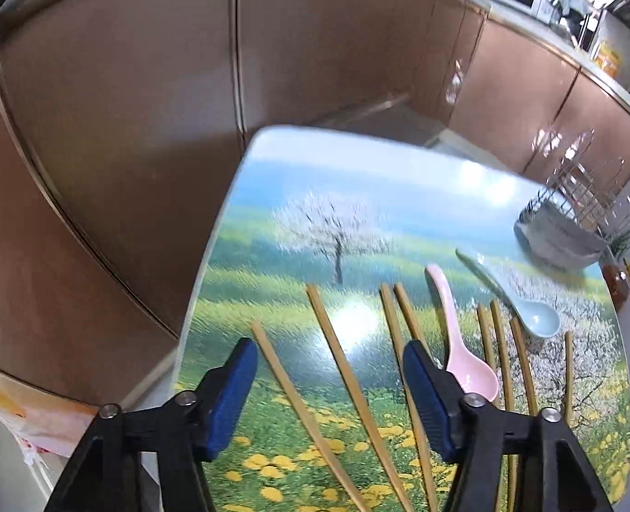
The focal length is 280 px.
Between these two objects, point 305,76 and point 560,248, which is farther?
point 305,76

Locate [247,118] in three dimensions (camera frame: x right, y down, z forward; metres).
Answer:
(-0.098, -0.196, 0.362)

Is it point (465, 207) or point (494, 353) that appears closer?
point (494, 353)

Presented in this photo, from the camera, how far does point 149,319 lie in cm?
43.4

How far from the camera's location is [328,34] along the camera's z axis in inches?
13.51

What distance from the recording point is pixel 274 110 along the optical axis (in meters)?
0.389

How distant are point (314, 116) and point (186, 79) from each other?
267 millimetres

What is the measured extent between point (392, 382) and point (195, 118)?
0.354 m

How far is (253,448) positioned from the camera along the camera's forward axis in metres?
0.170

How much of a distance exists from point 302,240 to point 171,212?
210 millimetres

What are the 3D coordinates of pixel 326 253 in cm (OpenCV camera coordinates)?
(1.1, -0.2, 27.1)

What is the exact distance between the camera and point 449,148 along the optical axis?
48.75 inches

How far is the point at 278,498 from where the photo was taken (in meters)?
0.148

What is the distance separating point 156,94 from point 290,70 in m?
0.204

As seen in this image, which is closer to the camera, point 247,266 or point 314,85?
point 247,266

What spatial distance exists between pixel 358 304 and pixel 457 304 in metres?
0.102

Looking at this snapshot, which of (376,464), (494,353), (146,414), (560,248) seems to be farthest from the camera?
(560,248)

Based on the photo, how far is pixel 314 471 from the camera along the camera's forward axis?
16.2cm

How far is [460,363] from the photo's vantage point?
20.2 cm

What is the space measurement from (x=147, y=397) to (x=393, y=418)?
66.2 cm

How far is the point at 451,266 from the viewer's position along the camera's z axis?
274 mm

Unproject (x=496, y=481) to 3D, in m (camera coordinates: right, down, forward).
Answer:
(0.040, 0.050, 0.038)

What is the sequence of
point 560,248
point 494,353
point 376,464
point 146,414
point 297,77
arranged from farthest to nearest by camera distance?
point 297,77, point 560,248, point 494,353, point 376,464, point 146,414
